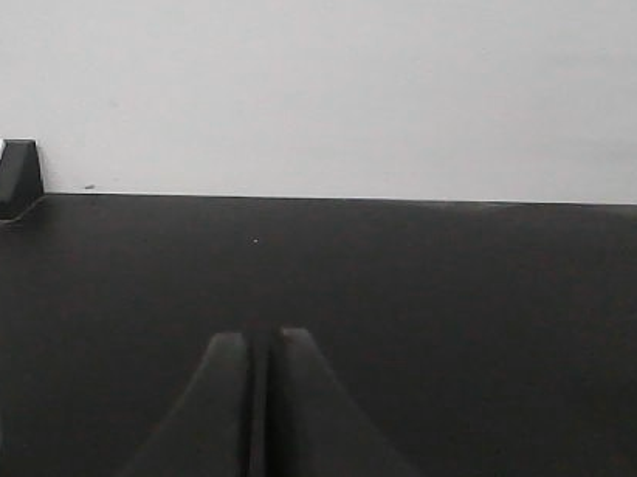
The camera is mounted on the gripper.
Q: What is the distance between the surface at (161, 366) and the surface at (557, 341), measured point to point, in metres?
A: 0.316 m
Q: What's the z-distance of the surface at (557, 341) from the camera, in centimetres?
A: 63.7 cm
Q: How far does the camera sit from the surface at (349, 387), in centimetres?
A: 56.6 cm
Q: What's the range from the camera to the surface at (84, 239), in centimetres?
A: 79.7 cm
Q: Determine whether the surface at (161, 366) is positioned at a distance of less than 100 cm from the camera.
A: Yes
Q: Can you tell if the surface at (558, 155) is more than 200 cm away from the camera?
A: No
